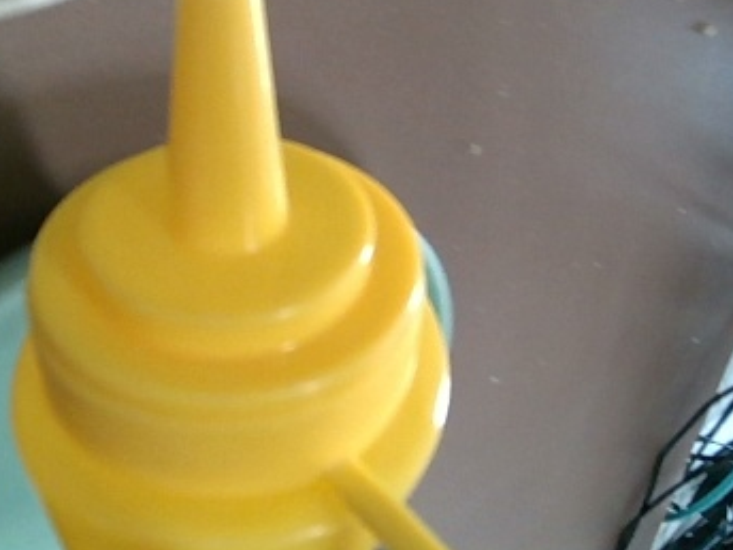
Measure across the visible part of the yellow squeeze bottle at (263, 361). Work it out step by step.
Real size ≈ 6.0 cm
Edges: (23, 451), (426, 301)
Apparent size = √((426 − 23)² + (451 − 301)²) = 430 px
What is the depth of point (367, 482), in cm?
10.6
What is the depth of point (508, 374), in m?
0.395
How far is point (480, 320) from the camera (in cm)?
35.0
